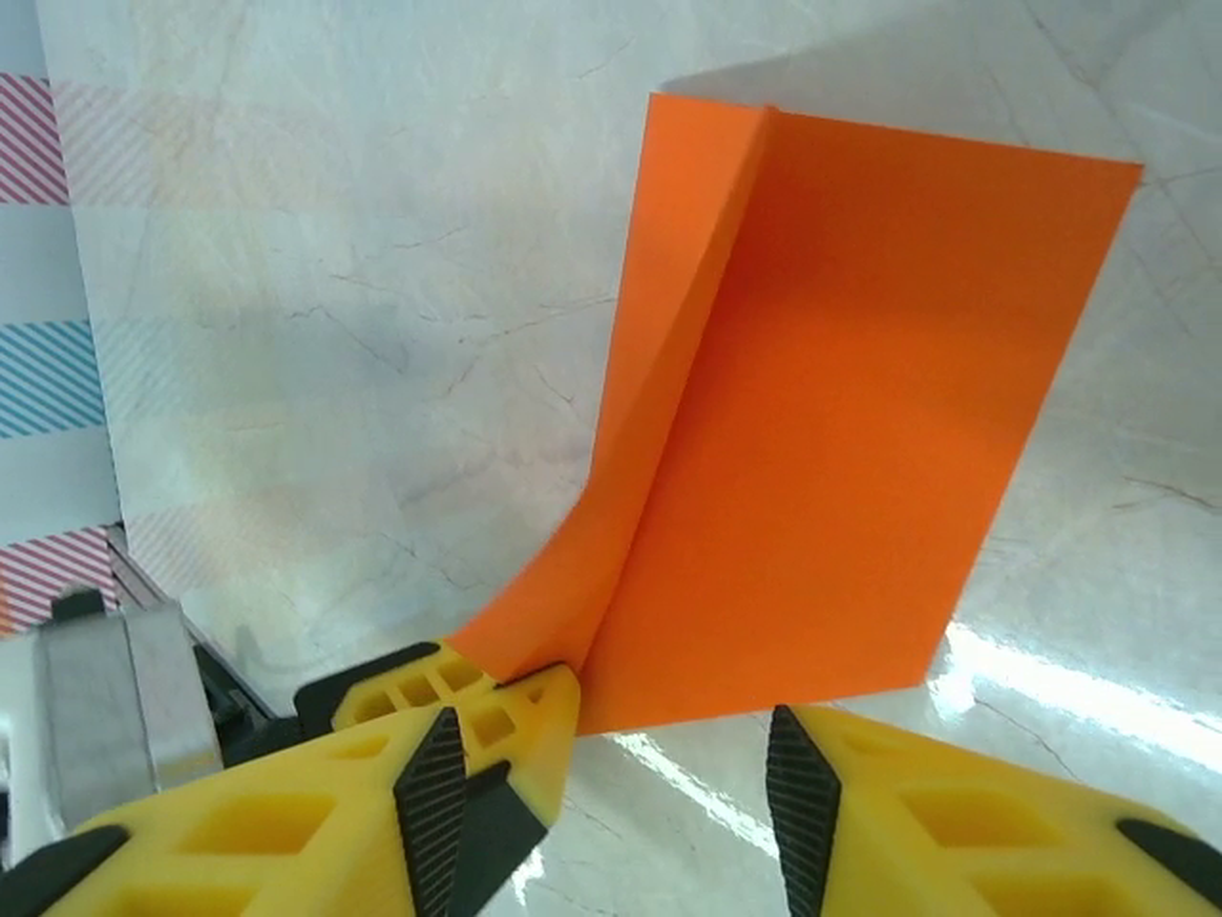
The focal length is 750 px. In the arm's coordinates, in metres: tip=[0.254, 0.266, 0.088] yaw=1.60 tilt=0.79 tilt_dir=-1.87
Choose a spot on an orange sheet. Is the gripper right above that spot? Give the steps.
Orange sheet: pixel (854, 297)
Spot straight below the gripper: (883, 573)
Error right in the picture ~ -0.007 m
Error up in the picture ~ 0.052 m
Picture right, in the arm's axes = (cos(yaw), sin(yaw)) = (cos(1.60), sin(1.60)) = (-0.029, 1.000)
Picture up, in the arm's axes = (-sin(yaw), cos(yaw)) = (-1.000, -0.029)
Move = error right * picture right + error up * picture up = -0.007 * (-0.029, 1.000) + 0.052 * (-1.000, -0.029) = (-0.052, -0.009) m
Goal = tip + move = (0.254, 0.266) + (-0.052, -0.009) = (0.202, 0.257) m
Distance to move = sqrt((-0.052)**2 + (-0.009)**2) = 0.053 m
Lined up (within 0.02 m)? 0.053 >= 0.02, so no
